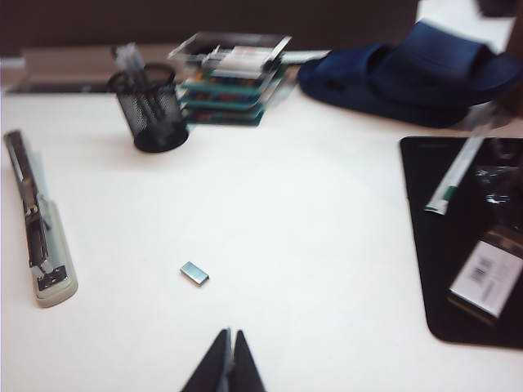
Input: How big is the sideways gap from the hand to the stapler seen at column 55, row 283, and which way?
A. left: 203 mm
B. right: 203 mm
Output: A
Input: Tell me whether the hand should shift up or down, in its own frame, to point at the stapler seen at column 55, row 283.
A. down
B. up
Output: A
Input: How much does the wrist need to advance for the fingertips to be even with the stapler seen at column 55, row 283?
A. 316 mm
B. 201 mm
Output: B
